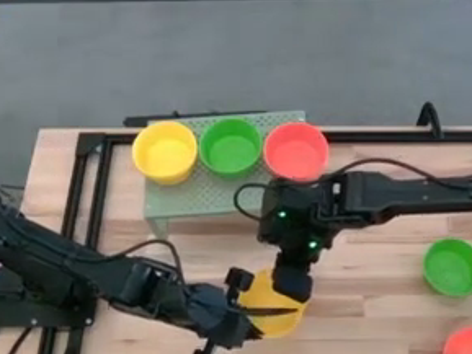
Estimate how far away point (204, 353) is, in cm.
83.2
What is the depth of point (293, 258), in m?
0.84
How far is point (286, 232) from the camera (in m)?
0.81
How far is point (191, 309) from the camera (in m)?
0.70
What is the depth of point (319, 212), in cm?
74.6
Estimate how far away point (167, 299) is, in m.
0.73
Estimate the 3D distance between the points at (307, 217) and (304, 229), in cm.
4.7
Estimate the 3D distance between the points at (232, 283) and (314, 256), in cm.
13.9
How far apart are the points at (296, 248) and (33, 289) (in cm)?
45.7
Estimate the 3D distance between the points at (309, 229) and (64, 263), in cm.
35.1
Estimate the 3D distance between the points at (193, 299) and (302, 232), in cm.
20.1
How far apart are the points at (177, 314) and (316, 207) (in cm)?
24.6
